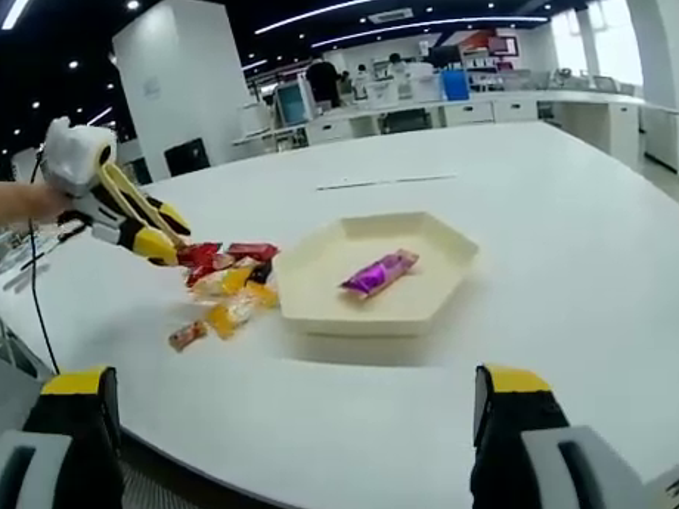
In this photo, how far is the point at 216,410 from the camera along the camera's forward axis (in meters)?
0.208

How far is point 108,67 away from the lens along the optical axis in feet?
9.915

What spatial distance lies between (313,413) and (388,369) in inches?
2.54

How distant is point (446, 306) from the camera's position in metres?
0.270

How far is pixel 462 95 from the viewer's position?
2.097m

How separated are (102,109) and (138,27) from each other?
8.993 ft

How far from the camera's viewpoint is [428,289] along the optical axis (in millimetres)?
288

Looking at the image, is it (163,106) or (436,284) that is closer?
(436,284)

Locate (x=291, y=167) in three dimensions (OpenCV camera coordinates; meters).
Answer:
(-0.146, -0.271, 0.933)

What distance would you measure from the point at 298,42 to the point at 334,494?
6.030 m

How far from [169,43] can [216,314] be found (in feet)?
10.563

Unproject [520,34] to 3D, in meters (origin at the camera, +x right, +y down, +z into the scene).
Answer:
(3.909, -4.265, 4.326)

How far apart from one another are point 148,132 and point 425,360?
3582 millimetres

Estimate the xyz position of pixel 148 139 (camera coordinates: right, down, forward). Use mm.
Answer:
(-2080, -1267, 2788)

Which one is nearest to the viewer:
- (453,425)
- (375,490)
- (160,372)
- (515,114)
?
(375,490)

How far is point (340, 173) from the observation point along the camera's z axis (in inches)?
29.31

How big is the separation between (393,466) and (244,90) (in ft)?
12.488

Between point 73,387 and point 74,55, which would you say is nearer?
point 73,387

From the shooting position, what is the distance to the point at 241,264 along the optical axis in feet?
1.271

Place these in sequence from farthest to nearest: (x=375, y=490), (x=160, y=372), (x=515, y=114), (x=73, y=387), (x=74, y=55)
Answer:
(x=74, y=55) → (x=515, y=114) → (x=160, y=372) → (x=375, y=490) → (x=73, y=387)

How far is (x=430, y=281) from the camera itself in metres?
0.301

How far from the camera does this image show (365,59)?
5.044m

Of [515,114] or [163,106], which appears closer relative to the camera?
[515,114]
